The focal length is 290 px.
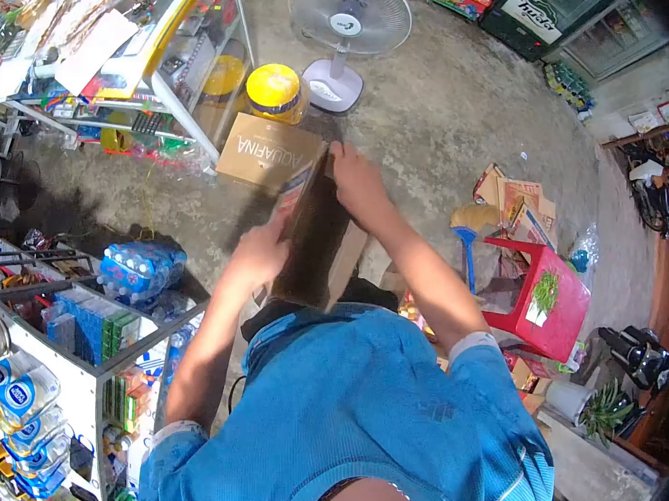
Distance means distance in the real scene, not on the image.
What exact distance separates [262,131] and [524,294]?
133.3 cm

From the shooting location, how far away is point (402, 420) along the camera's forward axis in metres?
0.210

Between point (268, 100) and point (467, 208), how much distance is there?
45.62 inches

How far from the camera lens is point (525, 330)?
1079 millimetres

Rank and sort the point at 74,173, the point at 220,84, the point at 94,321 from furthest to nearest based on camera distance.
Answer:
1. the point at 74,173
2. the point at 220,84
3. the point at 94,321

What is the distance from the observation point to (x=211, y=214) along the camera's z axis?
1329 mm

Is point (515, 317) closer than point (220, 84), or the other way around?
point (220, 84)

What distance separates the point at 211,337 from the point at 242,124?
3.260 feet

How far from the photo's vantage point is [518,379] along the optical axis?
4.337 feet

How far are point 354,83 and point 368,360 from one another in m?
1.426

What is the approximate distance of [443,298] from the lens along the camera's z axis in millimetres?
373

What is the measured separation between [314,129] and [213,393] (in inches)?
54.78

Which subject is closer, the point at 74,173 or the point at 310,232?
the point at 310,232

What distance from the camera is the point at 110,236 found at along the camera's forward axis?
1210mm

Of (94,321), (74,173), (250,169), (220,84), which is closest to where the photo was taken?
(94,321)

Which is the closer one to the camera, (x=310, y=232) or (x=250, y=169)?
(x=310, y=232)

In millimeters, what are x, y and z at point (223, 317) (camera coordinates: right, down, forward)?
(-136, 84, 334)

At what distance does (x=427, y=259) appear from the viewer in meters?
0.392

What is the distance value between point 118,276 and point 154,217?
49.6cm

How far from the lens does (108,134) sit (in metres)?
1.017

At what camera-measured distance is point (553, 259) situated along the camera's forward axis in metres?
1.100

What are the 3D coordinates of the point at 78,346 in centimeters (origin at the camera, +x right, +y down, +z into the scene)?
(-81.7, 32.1, 63.3)

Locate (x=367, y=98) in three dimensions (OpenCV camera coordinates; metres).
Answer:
(0.209, -0.823, 1.433)
